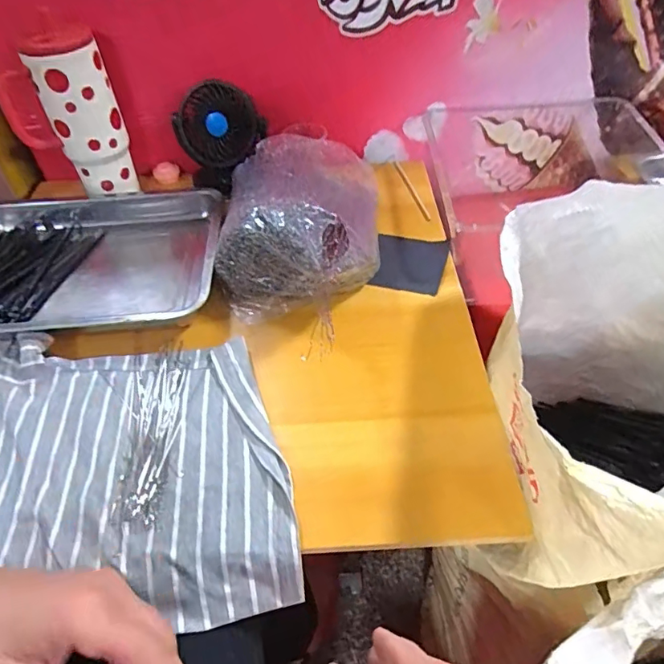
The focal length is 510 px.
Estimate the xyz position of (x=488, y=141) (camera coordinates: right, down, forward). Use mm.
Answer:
(246, -297, 823)

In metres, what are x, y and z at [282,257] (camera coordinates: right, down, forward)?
(-0.053, -0.078, 0.552)

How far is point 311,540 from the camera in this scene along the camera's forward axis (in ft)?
1.334

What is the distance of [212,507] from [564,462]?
11.01 inches

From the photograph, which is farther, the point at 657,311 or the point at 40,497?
the point at 657,311

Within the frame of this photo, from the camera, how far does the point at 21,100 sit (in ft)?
2.190

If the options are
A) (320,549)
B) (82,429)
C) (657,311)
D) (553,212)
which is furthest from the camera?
(657,311)

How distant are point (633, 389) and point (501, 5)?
54.9 cm

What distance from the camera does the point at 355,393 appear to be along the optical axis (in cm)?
50.2

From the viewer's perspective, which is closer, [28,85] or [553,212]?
[553,212]

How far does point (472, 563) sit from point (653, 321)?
0.375 metres

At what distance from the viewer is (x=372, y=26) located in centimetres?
69.3

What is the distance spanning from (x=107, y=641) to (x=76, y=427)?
29.0 centimetres

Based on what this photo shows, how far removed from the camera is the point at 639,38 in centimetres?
73.7

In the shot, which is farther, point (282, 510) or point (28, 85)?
point (28, 85)

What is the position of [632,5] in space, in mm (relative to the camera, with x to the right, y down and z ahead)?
(399, -432, 705)

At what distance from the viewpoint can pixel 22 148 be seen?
78.4 cm

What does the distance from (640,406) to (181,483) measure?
64.1 centimetres

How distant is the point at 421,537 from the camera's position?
0.409 meters

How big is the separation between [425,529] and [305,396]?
17.1 centimetres

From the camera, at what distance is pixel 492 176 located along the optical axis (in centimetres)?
86.6

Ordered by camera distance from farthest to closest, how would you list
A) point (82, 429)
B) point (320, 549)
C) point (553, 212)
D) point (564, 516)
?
point (553, 212) → point (82, 429) → point (320, 549) → point (564, 516)

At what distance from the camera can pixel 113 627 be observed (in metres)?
0.245
